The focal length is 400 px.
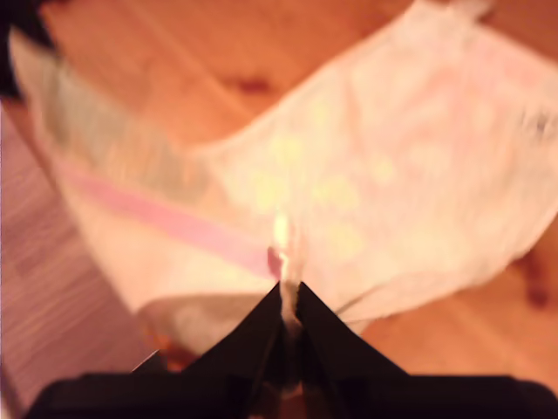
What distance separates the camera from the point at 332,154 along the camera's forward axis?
339 millimetres

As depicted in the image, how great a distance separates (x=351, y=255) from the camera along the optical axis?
0.963ft

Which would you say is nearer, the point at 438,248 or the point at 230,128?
the point at 438,248

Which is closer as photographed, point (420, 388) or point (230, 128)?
point (420, 388)

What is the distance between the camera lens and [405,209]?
0.31m

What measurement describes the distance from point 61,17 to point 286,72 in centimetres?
29.7

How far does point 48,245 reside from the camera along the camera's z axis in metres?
1.19

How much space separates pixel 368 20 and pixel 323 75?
0.09 m

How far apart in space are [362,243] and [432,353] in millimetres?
86

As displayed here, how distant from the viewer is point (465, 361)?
0.849 ft

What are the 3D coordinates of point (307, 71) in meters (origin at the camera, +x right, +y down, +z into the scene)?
(0.023, -0.137, 0.393)

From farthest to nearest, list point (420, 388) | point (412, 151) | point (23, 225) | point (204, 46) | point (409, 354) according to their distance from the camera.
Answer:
1. point (23, 225)
2. point (204, 46)
3. point (412, 151)
4. point (409, 354)
5. point (420, 388)

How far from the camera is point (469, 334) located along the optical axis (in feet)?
0.87

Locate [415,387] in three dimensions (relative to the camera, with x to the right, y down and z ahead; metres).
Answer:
(0.018, 0.025, 0.055)

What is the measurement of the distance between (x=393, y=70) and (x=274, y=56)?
12.1 centimetres

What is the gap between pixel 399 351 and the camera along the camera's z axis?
0.873 ft

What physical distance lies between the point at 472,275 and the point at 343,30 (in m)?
0.28

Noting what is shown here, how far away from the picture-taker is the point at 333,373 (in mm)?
78

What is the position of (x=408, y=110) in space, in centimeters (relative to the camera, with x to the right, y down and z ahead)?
(11.0, -8.8, 35.2)

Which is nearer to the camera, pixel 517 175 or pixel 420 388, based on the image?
pixel 420 388

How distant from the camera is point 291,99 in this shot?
14.63 inches

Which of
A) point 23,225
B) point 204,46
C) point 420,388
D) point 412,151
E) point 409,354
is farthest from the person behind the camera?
point 23,225

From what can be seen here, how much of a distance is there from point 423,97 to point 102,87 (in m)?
0.32
